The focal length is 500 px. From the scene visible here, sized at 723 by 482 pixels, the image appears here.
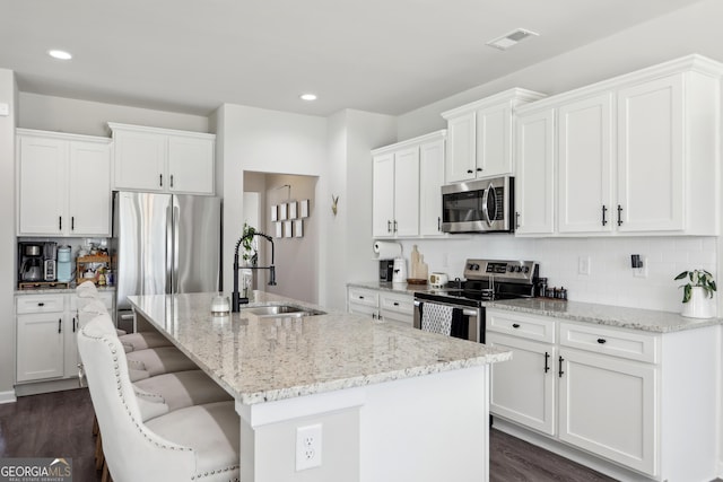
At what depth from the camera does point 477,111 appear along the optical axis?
3977 mm

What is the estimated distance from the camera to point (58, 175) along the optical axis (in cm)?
459

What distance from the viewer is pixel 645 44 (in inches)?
126

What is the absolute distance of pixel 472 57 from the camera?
3.78m

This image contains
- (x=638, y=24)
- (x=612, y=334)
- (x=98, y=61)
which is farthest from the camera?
(x=98, y=61)

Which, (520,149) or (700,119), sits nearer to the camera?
(700,119)

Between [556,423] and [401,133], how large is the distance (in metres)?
3.43

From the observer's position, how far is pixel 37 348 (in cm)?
432

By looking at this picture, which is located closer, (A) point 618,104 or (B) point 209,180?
(A) point 618,104

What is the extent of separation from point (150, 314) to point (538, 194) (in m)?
2.59

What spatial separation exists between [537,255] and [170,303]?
2.66m

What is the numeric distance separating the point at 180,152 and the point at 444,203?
2.72 m

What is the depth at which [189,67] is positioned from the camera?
159 inches

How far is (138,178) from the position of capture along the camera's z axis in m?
4.88

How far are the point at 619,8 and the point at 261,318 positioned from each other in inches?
108

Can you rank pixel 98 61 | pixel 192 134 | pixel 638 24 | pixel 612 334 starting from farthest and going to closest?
1. pixel 192 134
2. pixel 98 61
3. pixel 638 24
4. pixel 612 334

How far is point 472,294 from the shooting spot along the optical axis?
3.96 m

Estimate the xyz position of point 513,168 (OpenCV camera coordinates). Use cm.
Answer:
(112, -53, 370)

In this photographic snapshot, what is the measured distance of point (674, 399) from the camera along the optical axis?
259 cm

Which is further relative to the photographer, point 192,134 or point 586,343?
point 192,134

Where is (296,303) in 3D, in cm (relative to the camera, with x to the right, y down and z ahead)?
(-42, 40, 327)

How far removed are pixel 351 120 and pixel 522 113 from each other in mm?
2154

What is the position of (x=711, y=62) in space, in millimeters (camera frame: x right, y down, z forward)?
(1894, -967, 2732)
